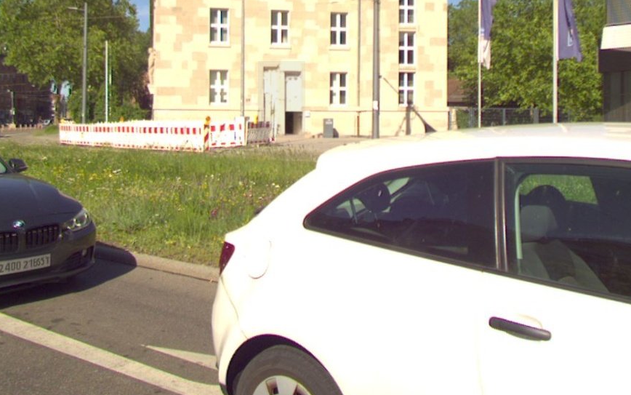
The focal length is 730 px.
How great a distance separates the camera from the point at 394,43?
42.0 metres

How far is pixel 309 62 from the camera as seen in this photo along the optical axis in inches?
1673

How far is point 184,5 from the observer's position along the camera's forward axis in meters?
40.5

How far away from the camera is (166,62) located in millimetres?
40554

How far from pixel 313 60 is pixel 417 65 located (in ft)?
20.2

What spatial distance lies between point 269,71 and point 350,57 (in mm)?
4981

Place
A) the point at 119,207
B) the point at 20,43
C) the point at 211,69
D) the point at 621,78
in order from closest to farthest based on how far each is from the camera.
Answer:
the point at 119,207, the point at 621,78, the point at 211,69, the point at 20,43

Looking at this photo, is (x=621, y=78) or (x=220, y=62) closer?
(x=621, y=78)

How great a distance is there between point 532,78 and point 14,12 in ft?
156

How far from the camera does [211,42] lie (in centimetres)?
4156

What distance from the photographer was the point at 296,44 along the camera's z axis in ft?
138

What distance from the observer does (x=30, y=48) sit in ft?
190

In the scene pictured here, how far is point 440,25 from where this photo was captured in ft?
140

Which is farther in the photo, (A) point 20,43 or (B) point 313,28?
(A) point 20,43

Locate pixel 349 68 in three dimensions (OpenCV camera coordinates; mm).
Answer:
(1998, -7477, 43068)

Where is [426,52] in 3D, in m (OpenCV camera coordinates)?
(6.53, -8.36, 42.60)

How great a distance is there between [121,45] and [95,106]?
2448 centimetres

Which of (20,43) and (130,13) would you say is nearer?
(20,43)

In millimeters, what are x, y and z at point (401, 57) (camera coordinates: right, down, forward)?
(5845, -9315, 49399)

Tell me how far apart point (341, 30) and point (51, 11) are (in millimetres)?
40013

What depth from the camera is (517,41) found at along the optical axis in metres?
66.0

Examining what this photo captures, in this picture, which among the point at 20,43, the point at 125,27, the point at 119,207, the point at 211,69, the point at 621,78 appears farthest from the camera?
the point at 125,27

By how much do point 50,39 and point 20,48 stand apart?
9.55 feet
